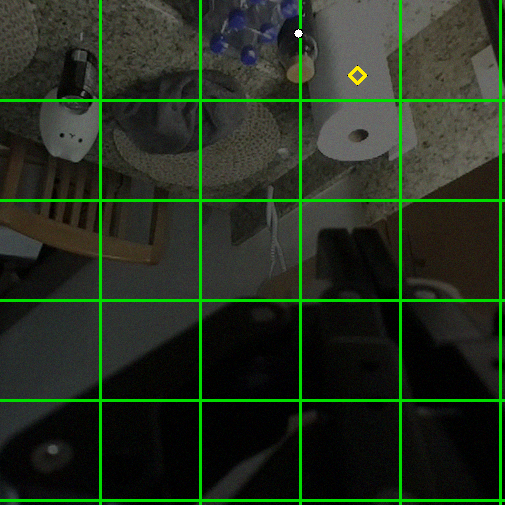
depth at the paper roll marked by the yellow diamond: 1161 millimeters.
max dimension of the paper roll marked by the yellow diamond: 314 millimeters.
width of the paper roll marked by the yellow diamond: 156 millimeters.
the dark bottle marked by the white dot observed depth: 1106 millimeters.
